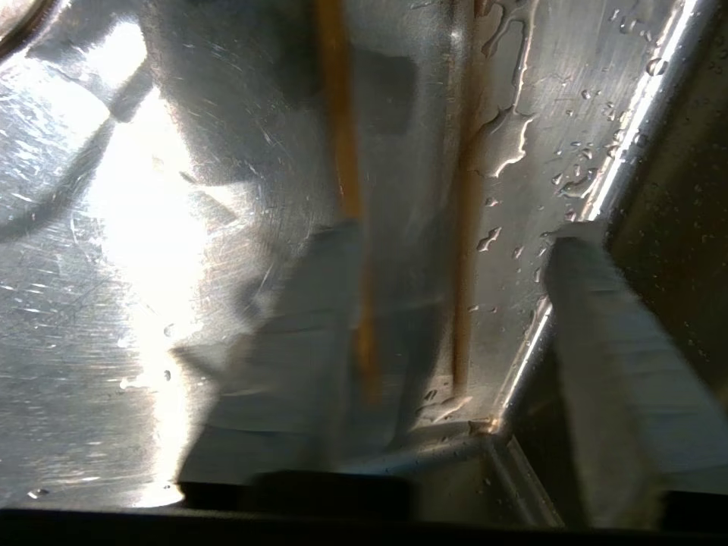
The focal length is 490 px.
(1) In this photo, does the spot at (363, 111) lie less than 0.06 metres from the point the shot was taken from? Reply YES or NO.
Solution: NO
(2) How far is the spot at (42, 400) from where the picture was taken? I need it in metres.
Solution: 0.189 metres
